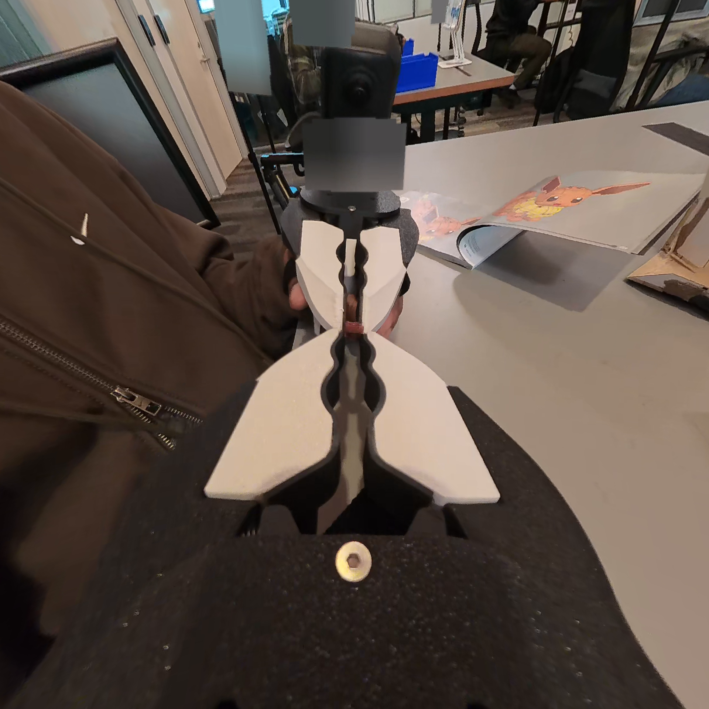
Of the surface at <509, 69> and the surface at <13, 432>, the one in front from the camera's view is the surface at <13, 432>.
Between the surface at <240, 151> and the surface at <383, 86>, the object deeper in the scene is the surface at <240, 151>.
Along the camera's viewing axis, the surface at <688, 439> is nineteen centimetres out.
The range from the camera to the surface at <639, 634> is fourteen centimetres.
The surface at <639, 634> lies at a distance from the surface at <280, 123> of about four hundred sixty-nine centimetres.
